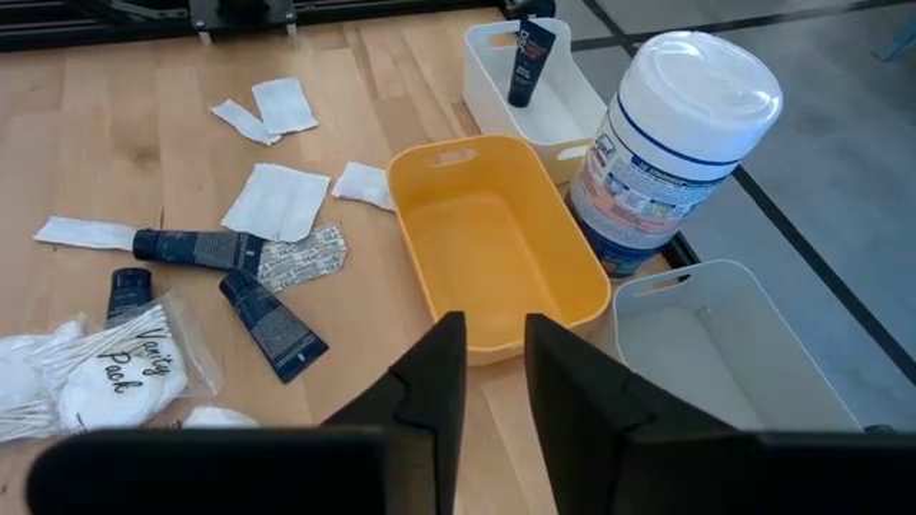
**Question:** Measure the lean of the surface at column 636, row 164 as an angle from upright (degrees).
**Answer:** 1

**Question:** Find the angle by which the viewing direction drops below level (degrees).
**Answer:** 58

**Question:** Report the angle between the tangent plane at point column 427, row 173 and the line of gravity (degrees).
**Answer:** 6

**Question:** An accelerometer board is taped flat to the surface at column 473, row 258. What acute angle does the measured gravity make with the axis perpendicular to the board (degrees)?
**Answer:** 1

